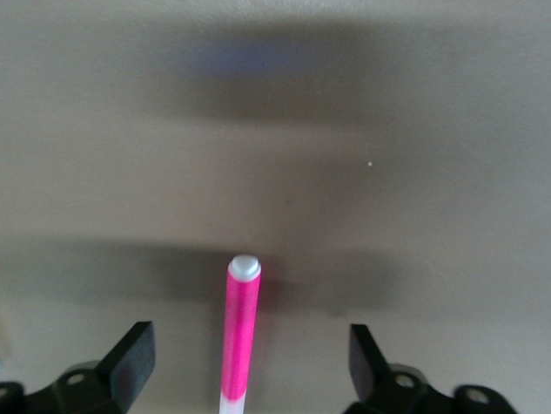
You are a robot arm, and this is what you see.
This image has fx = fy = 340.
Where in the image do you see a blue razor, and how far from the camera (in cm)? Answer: not in view
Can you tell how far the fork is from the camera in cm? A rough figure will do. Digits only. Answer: not in view
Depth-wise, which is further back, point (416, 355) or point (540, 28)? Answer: point (416, 355)
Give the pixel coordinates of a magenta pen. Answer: (239, 340)
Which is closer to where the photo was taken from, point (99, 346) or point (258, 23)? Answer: point (258, 23)
